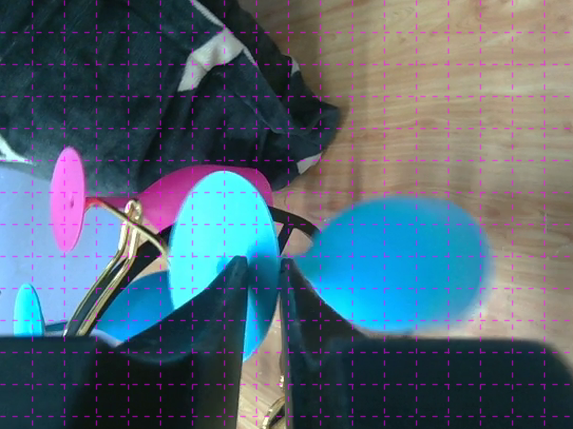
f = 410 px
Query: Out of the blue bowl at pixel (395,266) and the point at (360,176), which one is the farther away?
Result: The point at (360,176).
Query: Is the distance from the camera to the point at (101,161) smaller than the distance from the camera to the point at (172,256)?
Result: No.
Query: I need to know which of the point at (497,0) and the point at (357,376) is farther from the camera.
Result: The point at (497,0).
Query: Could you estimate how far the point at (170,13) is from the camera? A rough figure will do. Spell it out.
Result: Thirteen inches.
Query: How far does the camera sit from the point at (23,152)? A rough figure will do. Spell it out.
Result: Fourteen inches.
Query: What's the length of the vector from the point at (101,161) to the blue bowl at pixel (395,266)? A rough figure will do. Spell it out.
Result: Twelve inches.
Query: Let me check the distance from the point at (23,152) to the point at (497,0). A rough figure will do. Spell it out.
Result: Sixteen inches.
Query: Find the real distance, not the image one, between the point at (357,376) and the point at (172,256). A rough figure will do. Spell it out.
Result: Six inches.
